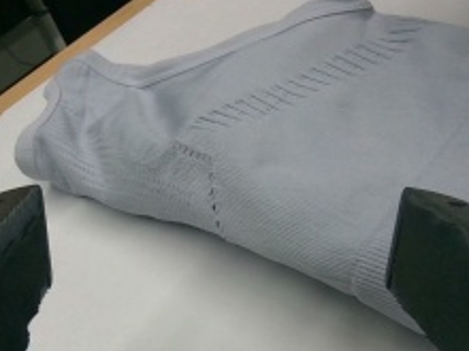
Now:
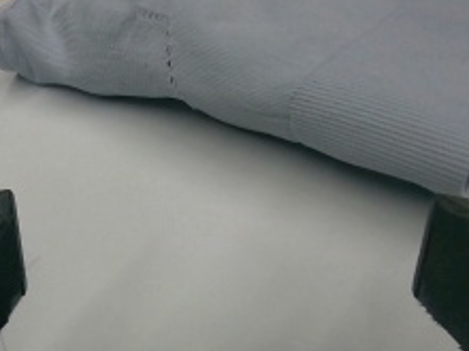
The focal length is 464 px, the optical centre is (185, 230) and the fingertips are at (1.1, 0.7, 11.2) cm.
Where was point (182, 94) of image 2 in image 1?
[228, 237]
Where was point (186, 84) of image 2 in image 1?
[234, 231]
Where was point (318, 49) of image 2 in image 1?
[377, 202]
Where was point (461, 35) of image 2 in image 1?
out of view
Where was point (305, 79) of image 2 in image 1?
[367, 245]
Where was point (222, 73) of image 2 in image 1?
[273, 227]
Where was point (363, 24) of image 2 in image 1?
[419, 159]
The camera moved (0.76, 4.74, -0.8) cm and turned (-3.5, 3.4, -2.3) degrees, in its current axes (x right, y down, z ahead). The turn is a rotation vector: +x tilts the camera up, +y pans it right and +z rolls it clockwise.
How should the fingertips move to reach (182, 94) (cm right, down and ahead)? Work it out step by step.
Same point in image 1: (228, 237)
Lens distortion: small
With the camera's turn undone = (228, 237) rotated by (3.5, -3.4, 2.3) degrees = (201, 210)
Disparity in y = 210 − 94 = 116 px
Pixels from centre = 210 − 230 = -20 px
Depth = (focal length × move down − pixels from centre × move ahead) ÷ disparity = (464 × 4.74 − (-20) × (-0.8)) ÷ 116 = (2199.36 − 16) ÷ 116 = 2183.36 ÷ 116 = 18.8 cm
Right of the camera = (x − centre x) × depth ÷ focal length = (182 − 185) × 18.8 ÷ 464 = -0.1 cm
Down from the camera = (y − centre y) × depth ÷ focal length = (94 − 230) × 18.8 ÷ 464 = -5.5 cm
Offset = (right, down, depth) − fingertips = (-0.1, -5.5, 18.8) − (1.1, 0.7, 11.2) = (-1.2, -6.2, 7.6) cm
Is that point where the fingertips would close? no
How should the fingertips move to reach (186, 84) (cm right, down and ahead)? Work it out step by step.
Same point in image 1: (234, 231)
Lens distortion: small
With the camera's turn undone = (234, 231) rotated by (3.5, -3.4, 2.3) degrees = (207, 204)
Disparity in y = 204 − 84 = 120 px
Pixels from centre = 204 − 230 = -26 px
Depth = (focal length × move down − pixels from centre × move ahead) ÷ disparity = (464 × 4.74 − (-26) × (-0.8)) ÷ 120 = (2199.36 − 20.8) ÷ 120 = 2178.56 ÷ 120 = 18.2 cm
Right of the camera = (x − centre x) × depth ÷ focal length = (186 − 185) × 18.2 ÷ 464 = 0.0 cm
Down from the camera = (y − centre y) × depth ÷ focal length = (84 − 230) × 18.2 ÷ 464 = -5.7 cm
Offset = (right, down, depth) − fingertips = (0.0, -5.7, 18.2) − (1.1, 0.7, 11.2) = (-1.1, -6.4, 7.0) cm
Is that point where the fingertips would close? no
